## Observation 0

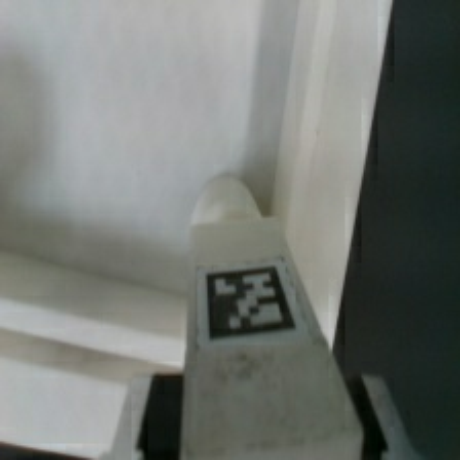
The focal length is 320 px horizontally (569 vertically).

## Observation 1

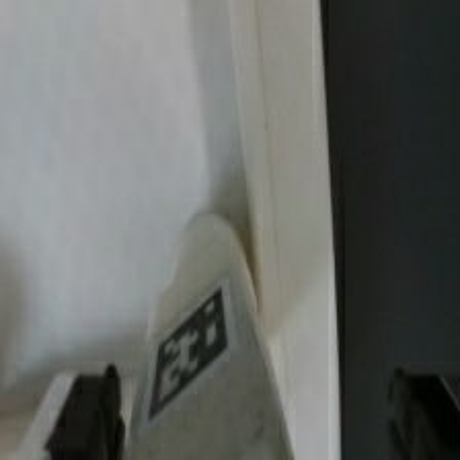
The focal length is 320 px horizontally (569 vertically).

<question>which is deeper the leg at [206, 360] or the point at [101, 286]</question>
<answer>the point at [101, 286]</answer>
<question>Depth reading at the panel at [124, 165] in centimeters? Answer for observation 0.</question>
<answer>13.9 centimeters</answer>
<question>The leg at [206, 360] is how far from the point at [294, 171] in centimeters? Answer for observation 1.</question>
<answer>5.5 centimeters</answer>
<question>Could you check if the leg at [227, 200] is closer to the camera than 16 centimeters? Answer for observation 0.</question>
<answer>yep</answer>
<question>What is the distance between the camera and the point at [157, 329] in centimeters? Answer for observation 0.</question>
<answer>12.5 centimeters</answer>
